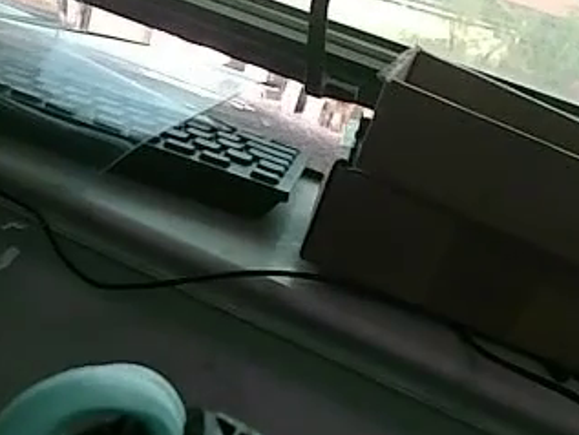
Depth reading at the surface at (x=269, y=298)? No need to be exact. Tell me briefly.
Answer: Estimated at 36 cm.
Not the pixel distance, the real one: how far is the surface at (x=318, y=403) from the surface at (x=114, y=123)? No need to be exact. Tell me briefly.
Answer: Looks like 18 cm.
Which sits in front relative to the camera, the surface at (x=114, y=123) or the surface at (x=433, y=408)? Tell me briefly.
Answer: The surface at (x=433, y=408).
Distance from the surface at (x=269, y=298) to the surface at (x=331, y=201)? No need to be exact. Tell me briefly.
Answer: 5 cm
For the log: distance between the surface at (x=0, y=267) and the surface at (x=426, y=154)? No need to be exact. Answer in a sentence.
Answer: It comes to 23 cm.
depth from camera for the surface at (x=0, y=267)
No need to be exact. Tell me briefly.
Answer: Roughly 43 cm.
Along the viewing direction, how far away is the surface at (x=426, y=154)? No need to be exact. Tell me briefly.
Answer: Around 34 cm.
